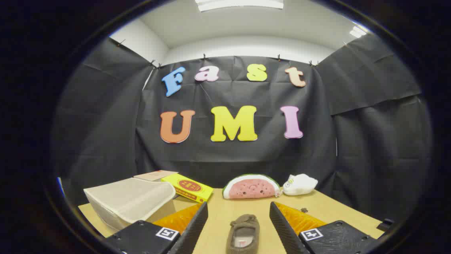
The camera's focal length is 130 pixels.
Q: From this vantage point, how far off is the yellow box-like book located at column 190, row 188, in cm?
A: That's 57.5 cm.
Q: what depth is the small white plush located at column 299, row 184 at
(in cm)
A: Estimated at 61.3 cm.
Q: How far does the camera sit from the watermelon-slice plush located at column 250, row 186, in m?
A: Looks like 0.627 m.
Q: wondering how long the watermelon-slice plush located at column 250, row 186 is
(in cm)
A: 28.9 cm or so.
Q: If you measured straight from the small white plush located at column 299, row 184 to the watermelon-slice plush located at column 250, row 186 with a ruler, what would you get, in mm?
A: Around 266 mm, point to point.
